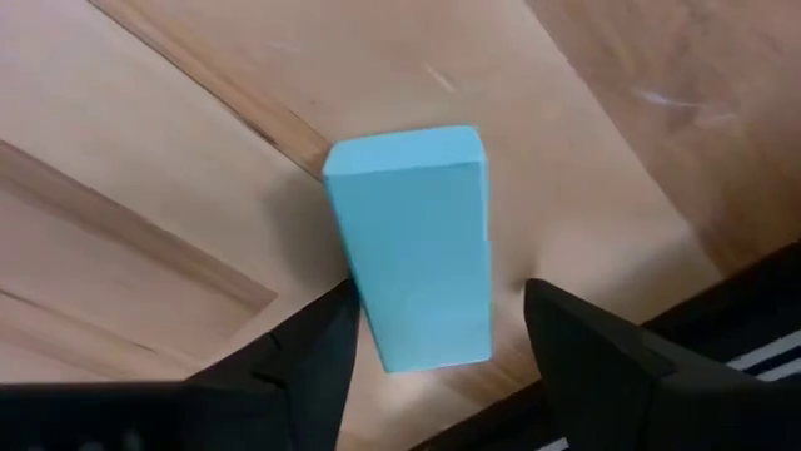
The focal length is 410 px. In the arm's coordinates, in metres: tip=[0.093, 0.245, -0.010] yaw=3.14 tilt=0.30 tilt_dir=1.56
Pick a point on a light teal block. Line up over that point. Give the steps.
Light teal block: at (416, 244)
Spot straight below the gripper: (448, 295)
Offset right in the image ≈ -0.009 m
Offset up in the image ≈ 0.025 m
Image right, in the arm's axes = (cos(yaw), sin(yaw)) = (cos(3.14), sin(3.14)) = (-1.000, 0.002)
Image up, in the arm's axes = (-sin(yaw), cos(yaw)) = (-0.002, -1.000)
Move = offset right × image right + offset up × image up = -0.009 × (-1.000, 0.002) + 0.025 × (-0.002, -1.000) = (0.009, -0.025) m
New position = tip + move = (0.093, 0.245) + (0.009, -0.025) = (0.102, 0.220) m
Length of the move = √(0.009² + (-0.025)²) = 0.027 m
Lined up before the move (within 0.02 m)? 0.027 ≥ 0.02, so no
